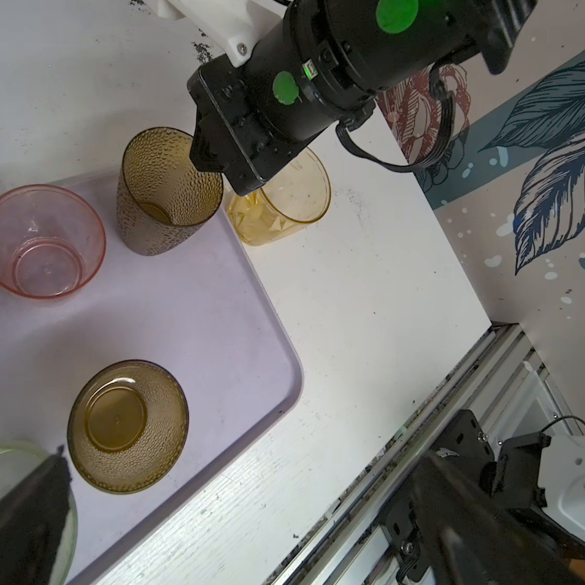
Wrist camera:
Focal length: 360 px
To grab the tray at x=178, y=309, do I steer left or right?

Left.

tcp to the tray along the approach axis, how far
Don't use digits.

Twenty-three centimetres.

